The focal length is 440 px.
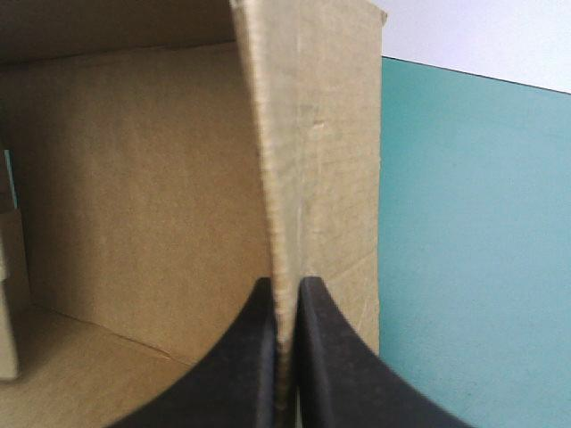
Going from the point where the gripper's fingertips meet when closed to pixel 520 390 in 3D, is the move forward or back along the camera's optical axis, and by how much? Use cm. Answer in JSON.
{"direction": "forward", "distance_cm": 22.3}

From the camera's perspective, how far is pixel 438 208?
0.423 m

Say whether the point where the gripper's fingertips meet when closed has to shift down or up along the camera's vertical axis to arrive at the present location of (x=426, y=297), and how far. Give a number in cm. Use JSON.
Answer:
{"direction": "down", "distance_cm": 6.0}

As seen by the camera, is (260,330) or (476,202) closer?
(260,330)

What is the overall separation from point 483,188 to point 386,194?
3.50 inches

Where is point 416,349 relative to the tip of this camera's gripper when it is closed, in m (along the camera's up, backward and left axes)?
(-0.100, -0.252, -0.109)

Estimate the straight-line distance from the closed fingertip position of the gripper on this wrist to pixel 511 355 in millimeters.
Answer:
312

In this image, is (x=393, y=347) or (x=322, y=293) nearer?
(x=322, y=293)

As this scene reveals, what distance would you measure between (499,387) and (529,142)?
9.03 inches

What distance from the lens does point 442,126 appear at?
0.461 m

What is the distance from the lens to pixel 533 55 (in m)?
0.472

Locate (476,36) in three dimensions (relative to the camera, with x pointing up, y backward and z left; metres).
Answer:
(0.177, -0.499, -0.216)

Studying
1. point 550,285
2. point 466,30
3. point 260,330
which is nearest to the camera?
point 260,330

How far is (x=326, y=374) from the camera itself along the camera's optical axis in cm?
7.5

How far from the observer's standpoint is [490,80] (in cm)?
47.1

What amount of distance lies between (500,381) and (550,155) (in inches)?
8.40

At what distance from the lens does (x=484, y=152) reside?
1.435 ft

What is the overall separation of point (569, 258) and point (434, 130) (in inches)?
6.68

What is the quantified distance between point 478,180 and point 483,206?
2.7 cm

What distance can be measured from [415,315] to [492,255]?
0.285 ft

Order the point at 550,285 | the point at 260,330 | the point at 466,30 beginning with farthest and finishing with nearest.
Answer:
the point at 466,30 → the point at 550,285 → the point at 260,330

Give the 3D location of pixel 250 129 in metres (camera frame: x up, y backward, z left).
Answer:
(0.030, -0.204, 0.016)

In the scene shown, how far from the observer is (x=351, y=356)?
8.1cm

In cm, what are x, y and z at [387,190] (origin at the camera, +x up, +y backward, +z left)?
(0.3, -44.3, -10.3)

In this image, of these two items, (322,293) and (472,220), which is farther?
(472,220)

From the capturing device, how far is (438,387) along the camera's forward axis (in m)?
0.358

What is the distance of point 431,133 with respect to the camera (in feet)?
1.509
